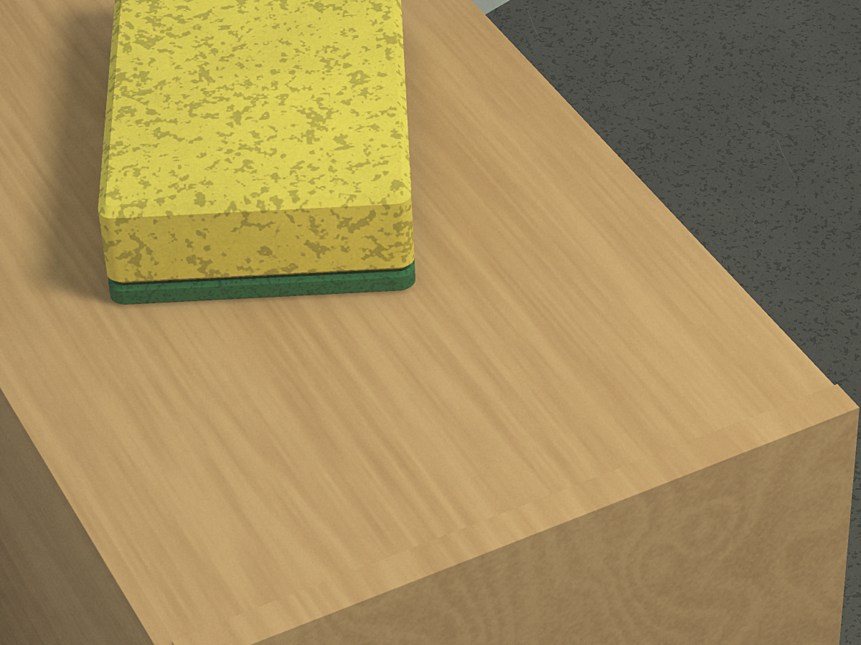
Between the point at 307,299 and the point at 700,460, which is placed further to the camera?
the point at 307,299

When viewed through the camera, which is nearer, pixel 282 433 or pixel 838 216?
pixel 282 433

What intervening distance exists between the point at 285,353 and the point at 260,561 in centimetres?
6.8

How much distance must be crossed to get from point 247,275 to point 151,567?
91 millimetres

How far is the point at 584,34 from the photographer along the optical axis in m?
1.45

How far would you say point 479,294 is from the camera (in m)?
0.69

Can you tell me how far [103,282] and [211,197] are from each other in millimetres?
42

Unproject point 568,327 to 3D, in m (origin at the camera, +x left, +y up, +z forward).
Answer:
(-0.033, -0.001, 0.676)

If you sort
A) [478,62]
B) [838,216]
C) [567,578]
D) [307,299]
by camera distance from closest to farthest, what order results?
[567,578] → [307,299] → [478,62] → [838,216]

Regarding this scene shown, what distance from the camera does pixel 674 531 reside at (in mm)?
646

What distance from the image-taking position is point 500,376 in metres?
0.66

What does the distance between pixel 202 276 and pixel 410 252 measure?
0.163ft

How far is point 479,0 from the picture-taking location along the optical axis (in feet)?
9.20

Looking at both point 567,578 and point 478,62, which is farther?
point 478,62

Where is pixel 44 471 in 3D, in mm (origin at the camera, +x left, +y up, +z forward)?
(88, -34, 651)

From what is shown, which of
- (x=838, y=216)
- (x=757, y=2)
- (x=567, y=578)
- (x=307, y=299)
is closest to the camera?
(x=567, y=578)

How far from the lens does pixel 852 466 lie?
66.2 cm

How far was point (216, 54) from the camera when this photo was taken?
71.5cm

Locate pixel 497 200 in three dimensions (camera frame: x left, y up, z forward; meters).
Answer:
(-0.017, 0.030, 0.714)

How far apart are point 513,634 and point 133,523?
0.289 feet

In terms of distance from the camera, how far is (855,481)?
119.6cm

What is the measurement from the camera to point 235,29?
2.371 ft

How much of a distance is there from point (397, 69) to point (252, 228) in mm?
63
